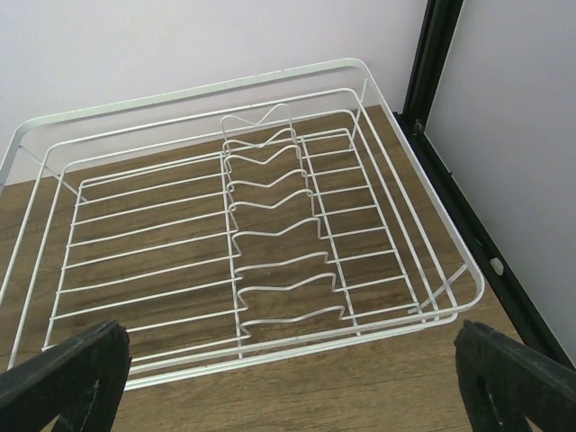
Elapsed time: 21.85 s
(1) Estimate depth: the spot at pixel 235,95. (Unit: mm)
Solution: It's 473 mm away.
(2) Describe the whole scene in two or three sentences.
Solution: An empty white wire rack sits on a brown wood-grain surface, with plain pale walls behind it and to the right. A black rail runs along the base of the right wall and another black post rises in the corner. Two dark gripper fingers show at the bottom left and bottom right edges.
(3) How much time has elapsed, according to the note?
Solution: 21.85 s
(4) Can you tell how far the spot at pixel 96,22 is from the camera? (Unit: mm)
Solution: That's 366 mm.
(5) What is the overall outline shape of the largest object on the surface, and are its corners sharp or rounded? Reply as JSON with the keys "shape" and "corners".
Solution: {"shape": "rectangle", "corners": "rounded"}
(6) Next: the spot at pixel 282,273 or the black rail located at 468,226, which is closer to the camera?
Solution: The spot at pixel 282,273 is closest.
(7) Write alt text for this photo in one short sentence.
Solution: An empty white wire rack on a wood-grain surface, seen between two dark gripper fingers.
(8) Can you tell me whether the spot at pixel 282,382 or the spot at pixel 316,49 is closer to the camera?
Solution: I'd say the spot at pixel 282,382.
